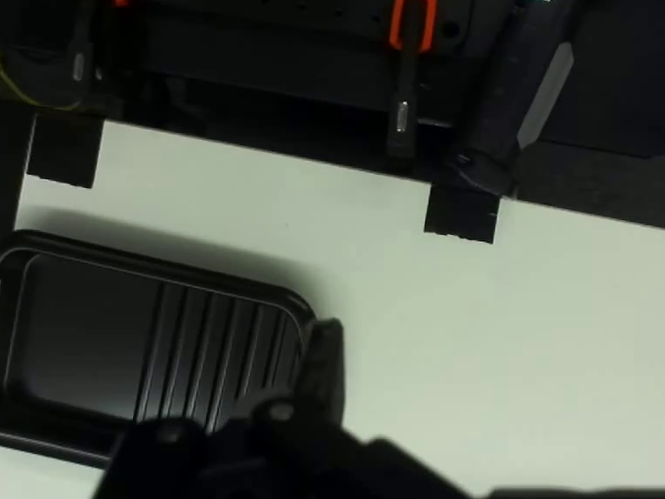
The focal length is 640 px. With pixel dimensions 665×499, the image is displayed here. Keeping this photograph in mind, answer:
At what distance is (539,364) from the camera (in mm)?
448

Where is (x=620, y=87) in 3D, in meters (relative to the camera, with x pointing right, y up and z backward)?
(0.200, 0.113, -0.431)

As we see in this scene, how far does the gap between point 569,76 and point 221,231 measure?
0.271 meters

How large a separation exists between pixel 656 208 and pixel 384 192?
96.4 centimetres

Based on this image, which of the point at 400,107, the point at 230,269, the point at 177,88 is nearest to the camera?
the point at 400,107

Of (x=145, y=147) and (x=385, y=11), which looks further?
(x=145, y=147)

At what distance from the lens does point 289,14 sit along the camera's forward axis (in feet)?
1.481

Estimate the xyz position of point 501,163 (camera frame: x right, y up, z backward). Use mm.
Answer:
(111, 56, -413)

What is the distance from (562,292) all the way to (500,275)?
4.7 centimetres

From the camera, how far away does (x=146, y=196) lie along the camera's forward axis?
1.568 ft

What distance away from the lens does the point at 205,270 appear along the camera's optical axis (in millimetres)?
449

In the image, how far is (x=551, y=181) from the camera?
4.048 feet

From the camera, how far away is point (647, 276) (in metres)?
0.438

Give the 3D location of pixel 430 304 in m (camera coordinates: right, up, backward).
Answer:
(0.071, -0.040, -0.457)

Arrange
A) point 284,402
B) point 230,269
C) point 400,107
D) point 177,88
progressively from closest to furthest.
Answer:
point 284,402 < point 400,107 < point 230,269 < point 177,88

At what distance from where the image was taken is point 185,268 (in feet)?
1.480

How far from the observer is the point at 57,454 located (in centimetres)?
45.9

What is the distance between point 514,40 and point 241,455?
369 millimetres

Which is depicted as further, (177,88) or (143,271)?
(177,88)

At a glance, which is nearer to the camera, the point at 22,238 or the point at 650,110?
the point at 650,110

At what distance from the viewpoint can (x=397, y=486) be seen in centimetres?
8.8

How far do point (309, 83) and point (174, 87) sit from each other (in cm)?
11.8

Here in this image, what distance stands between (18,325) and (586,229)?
0.419 meters
